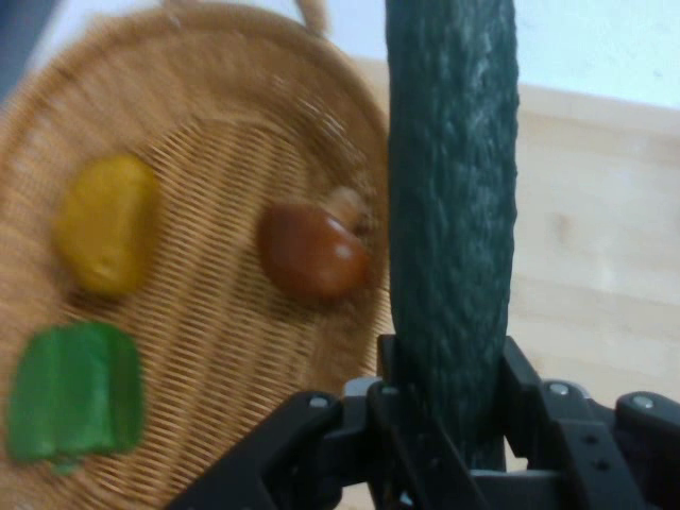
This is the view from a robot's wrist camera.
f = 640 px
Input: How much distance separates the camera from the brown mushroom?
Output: 37.1 centimetres.
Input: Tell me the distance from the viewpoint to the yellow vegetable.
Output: 39.5 centimetres.
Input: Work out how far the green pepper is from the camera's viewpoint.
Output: 36.6 centimetres.
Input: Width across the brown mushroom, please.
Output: 6.4 centimetres.
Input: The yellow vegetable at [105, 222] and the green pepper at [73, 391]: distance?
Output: 10.2 centimetres.
